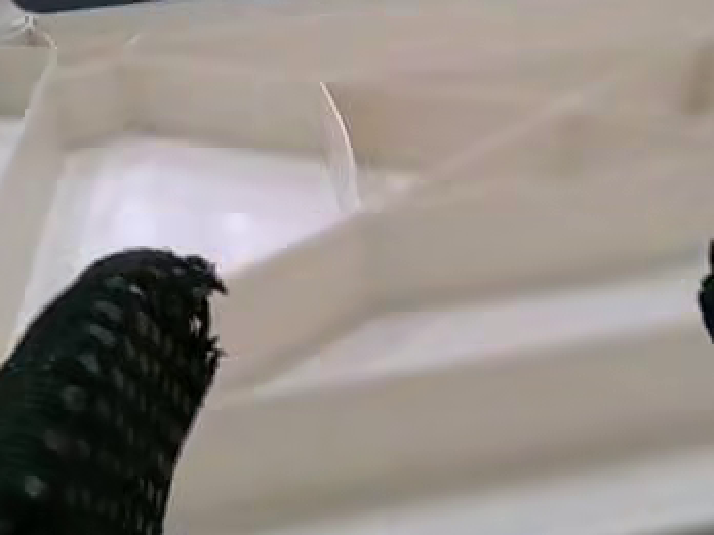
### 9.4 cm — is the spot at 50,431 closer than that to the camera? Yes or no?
yes

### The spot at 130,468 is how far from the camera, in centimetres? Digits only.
7.5

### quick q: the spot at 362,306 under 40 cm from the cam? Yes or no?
yes

